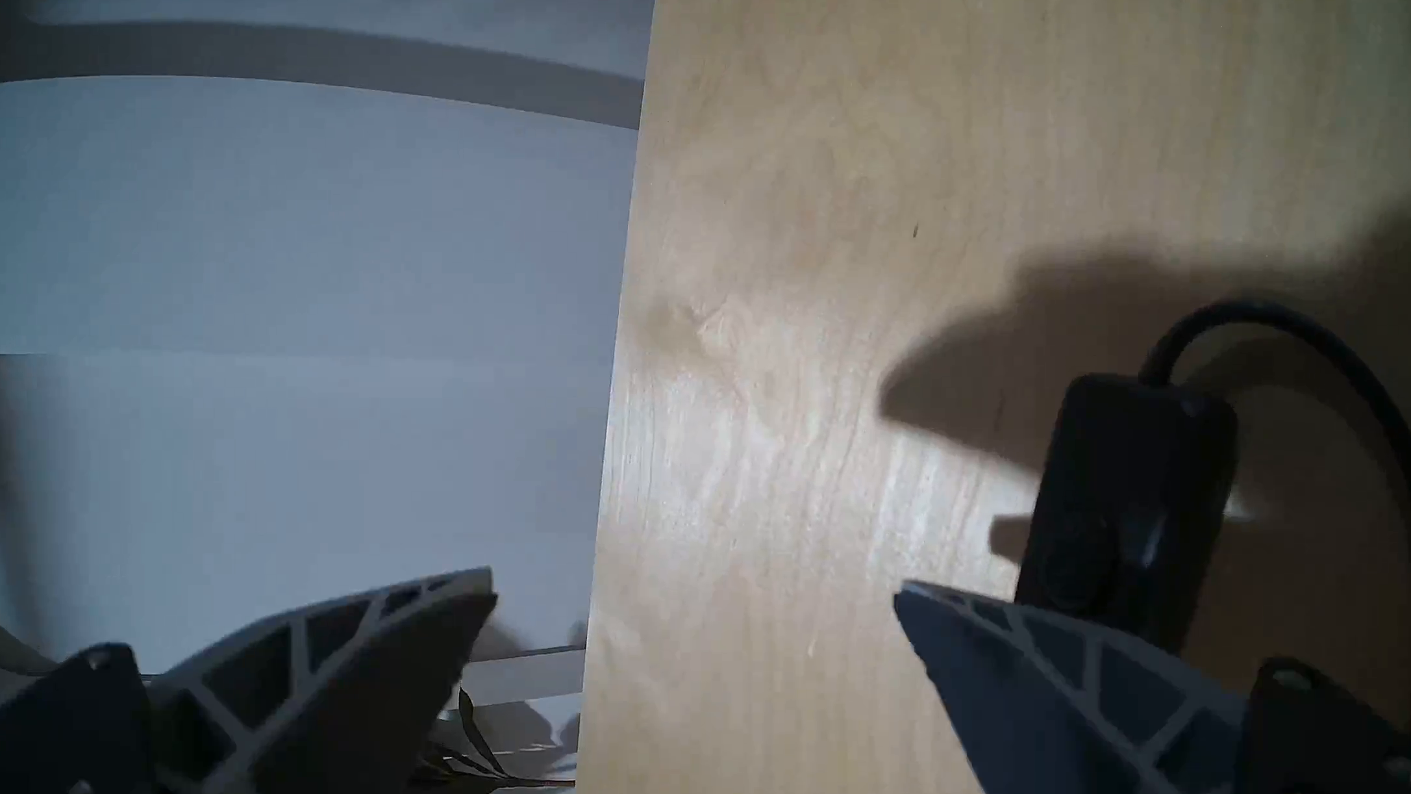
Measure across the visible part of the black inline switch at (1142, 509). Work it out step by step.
Physical span: about 2.8 cm
Edge pixels: (1042, 481), (1218, 530)
Apparent span = sqrt((1218 - 1042)^2 + (530 - 481)^2) = 183 px
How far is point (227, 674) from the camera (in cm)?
6.5
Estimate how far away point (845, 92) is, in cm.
17.7
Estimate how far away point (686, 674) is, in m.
0.275
